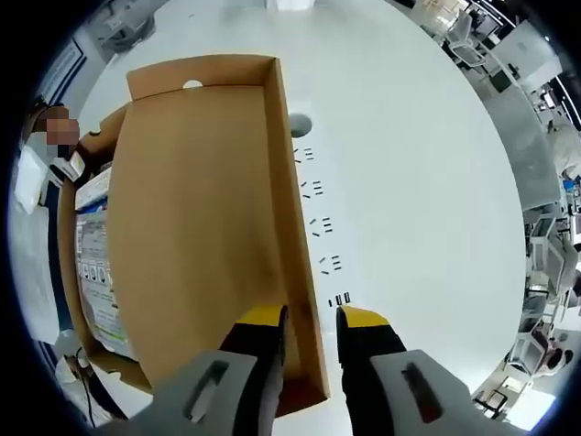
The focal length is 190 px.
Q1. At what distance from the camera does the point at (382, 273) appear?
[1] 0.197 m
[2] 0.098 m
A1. [1] 0.197 m

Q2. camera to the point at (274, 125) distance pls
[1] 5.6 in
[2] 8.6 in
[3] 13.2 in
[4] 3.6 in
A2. [1] 5.6 in

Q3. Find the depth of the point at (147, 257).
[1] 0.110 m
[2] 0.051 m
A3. [1] 0.110 m

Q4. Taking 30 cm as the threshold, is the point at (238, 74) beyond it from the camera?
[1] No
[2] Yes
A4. [1] No

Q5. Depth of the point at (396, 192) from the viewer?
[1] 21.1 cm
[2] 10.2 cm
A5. [1] 21.1 cm

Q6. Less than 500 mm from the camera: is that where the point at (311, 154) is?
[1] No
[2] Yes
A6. [2] Yes

